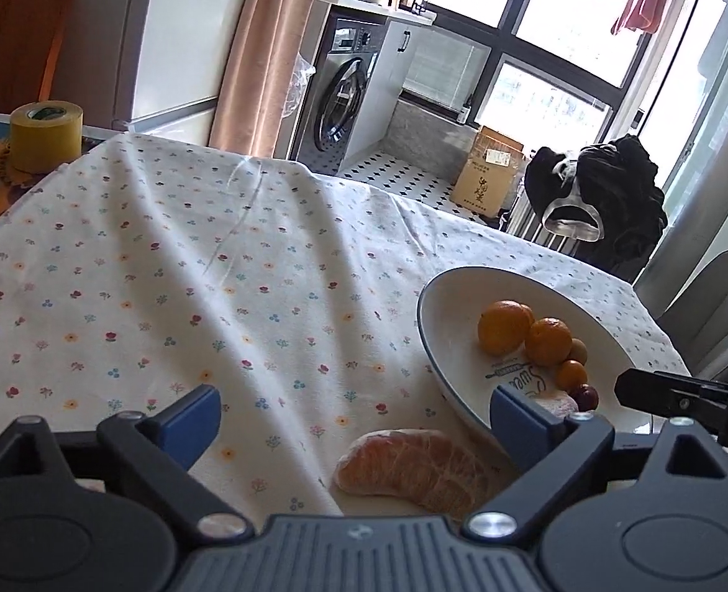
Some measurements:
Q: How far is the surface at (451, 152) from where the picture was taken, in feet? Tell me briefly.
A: Roughly 9.0 ft from the viewpoint.
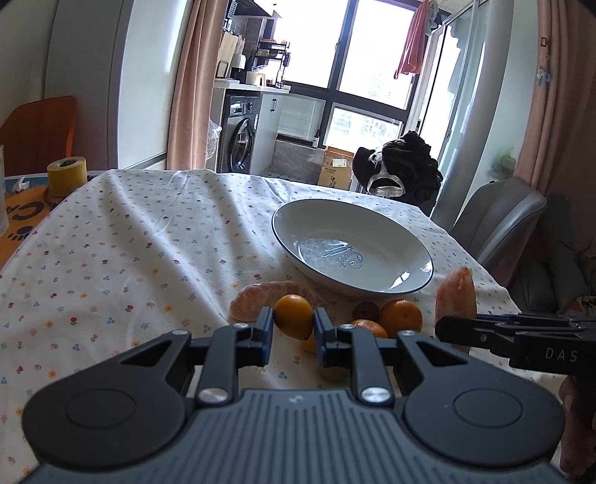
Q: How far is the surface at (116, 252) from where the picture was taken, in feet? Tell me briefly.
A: Roughly 0.9 ft from the viewpoint.
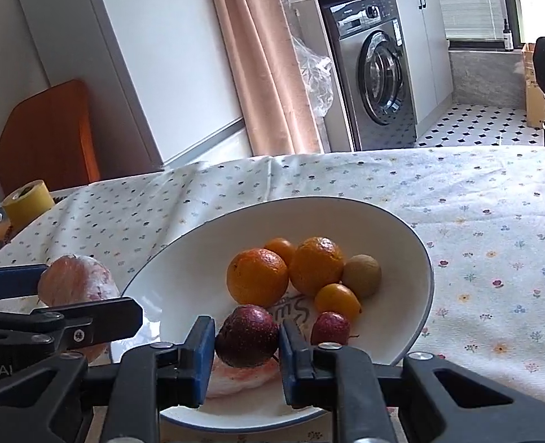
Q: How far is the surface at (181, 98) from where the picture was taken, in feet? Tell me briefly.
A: Roughly 3.6 ft from the viewpoint.
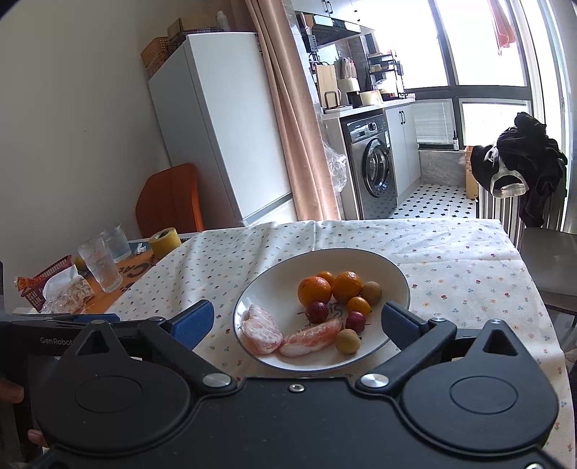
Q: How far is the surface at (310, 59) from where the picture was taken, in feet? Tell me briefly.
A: Roughly 4.7 ft from the viewpoint.
